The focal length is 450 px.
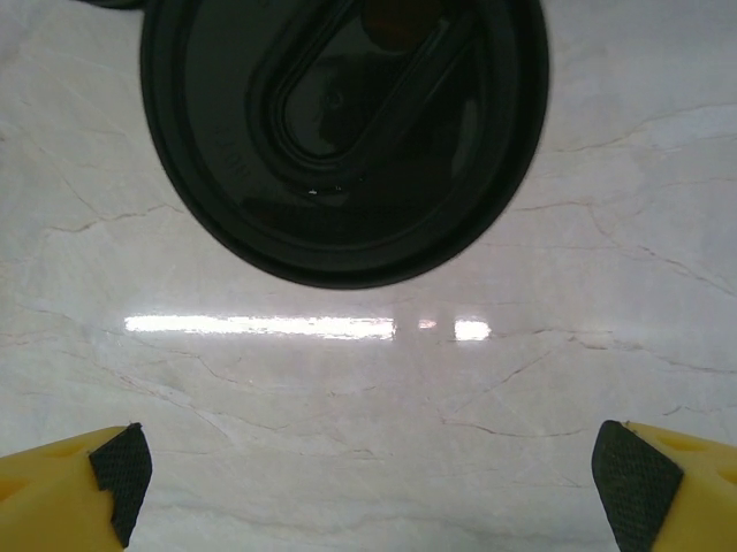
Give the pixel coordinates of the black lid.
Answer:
(346, 138)

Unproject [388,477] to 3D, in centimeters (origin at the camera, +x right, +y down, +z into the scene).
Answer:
(1.6, 12.2, 27.5)

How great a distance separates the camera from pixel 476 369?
244 millimetres

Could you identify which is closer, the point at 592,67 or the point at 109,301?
the point at 592,67

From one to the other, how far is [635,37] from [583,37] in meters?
0.021

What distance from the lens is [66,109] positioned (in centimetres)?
21.0

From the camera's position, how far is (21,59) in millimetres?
203

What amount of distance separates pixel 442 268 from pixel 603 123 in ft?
0.314

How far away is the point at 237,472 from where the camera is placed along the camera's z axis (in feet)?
0.923

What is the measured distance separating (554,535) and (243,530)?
0.659ft

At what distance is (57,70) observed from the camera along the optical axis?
0.204 meters

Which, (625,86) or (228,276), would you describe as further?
(228,276)

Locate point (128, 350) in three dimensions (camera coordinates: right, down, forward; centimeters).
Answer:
(-13.3, 4.1, 25.5)

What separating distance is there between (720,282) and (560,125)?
11.3 centimetres

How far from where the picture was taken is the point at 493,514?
0.918 ft

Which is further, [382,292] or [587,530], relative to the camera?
[587,530]

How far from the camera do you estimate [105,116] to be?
0.687 ft

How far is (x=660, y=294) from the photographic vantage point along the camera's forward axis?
0.222 metres
